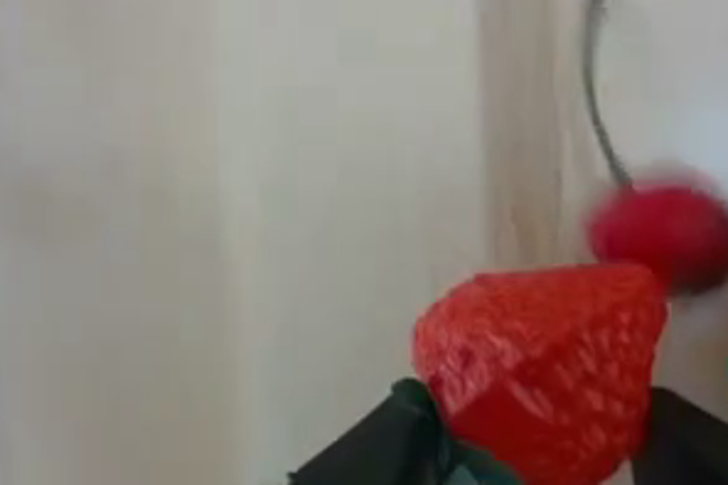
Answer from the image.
The span of the red strawberry at x=534, y=345 from edge to edge is 32 millimeters.
